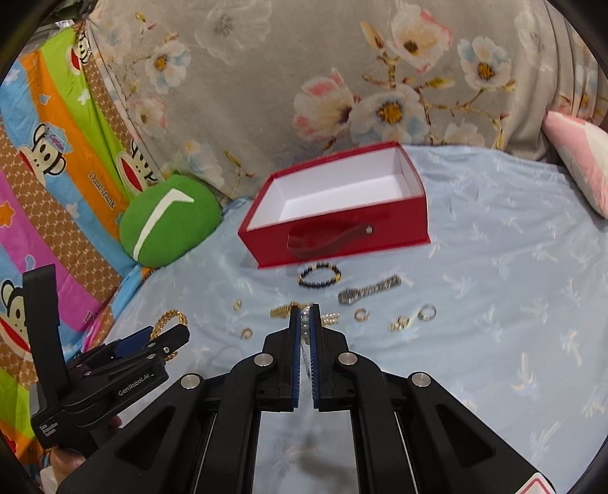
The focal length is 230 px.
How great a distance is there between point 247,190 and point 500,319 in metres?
0.751

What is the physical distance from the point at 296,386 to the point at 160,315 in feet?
1.662

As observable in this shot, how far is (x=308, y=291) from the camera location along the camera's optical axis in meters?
0.363

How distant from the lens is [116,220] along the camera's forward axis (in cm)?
60.9

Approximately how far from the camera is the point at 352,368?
0.240ft

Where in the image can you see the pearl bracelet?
[304, 323]

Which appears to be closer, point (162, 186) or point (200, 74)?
point (200, 74)

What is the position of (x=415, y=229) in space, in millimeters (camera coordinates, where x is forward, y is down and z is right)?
(340, -40, 173)

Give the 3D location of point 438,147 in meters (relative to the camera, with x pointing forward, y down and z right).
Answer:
(0.530, -0.301, 0.370)

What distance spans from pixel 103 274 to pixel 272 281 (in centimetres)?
54.9

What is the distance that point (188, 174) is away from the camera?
719 mm

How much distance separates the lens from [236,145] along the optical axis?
622mm

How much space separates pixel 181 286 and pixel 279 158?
0.450 m

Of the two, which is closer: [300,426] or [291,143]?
[300,426]

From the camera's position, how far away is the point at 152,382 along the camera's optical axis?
11.4cm

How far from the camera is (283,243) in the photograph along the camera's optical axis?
40.8 centimetres

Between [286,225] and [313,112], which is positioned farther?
[313,112]

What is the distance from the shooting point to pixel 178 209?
0.654m
